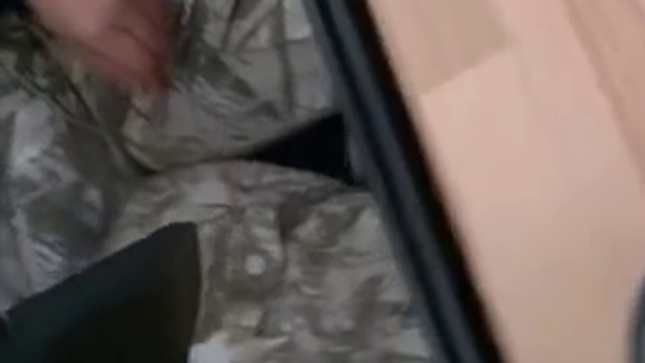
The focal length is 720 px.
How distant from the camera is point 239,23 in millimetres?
693

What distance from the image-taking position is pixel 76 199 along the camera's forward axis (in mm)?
740

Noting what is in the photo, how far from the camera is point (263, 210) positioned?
688 millimetres

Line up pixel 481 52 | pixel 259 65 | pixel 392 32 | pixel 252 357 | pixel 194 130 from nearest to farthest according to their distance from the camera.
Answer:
pixel 481 52
pixel 392 32
pixel 252 357
pixel 259 65
pixel 194 130

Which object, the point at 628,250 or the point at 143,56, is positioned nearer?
the point at 628,250

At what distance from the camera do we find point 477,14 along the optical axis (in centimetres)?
27.0

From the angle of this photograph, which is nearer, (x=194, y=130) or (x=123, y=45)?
(x=123, y=45)

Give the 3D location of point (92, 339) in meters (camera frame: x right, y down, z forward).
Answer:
(-0.023, 0.016, 0.077)

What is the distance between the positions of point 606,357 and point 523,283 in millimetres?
38

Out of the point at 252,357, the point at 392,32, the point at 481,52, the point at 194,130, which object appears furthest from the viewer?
the point at 194,130

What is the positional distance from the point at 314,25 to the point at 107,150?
0.516 m

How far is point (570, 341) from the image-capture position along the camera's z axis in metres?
0.254

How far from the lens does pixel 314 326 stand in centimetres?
63.4

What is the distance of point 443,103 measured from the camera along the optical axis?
0.920 ft

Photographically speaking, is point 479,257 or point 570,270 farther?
point 479,257

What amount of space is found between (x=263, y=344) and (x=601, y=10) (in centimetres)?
46.2

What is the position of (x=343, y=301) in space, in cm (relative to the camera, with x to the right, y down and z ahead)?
(1.9, 10.2, 63.1)

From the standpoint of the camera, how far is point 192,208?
724mm

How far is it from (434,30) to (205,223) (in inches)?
18.11

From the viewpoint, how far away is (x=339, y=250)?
0.651 metres

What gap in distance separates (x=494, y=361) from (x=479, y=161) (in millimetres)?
76

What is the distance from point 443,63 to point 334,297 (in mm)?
387

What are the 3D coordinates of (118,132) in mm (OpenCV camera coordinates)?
(-213, -53, 781)
